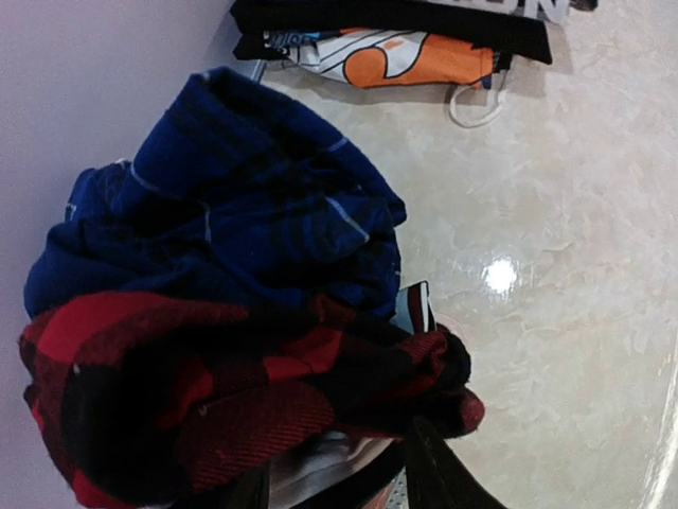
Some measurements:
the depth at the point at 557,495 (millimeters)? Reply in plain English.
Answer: The point at 557,495 is at a depth of 195 millimeters.
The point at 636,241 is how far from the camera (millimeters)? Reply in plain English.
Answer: From the lens, the point at 636,241 is about 219 millimeters away.
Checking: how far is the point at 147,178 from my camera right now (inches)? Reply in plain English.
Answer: From the lens, the point at 147,178 is about 5 inches away.
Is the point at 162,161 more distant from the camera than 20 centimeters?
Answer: No.
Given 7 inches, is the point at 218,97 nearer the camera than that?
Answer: Yes.
